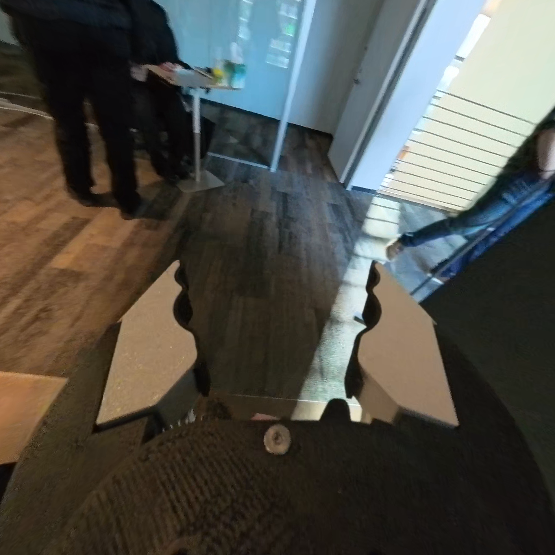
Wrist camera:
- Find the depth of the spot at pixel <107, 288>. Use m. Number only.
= 1.26
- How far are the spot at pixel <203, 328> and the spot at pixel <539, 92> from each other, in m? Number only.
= 3.76
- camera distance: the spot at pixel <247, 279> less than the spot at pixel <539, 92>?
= Yes
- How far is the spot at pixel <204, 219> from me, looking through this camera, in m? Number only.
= 1.86
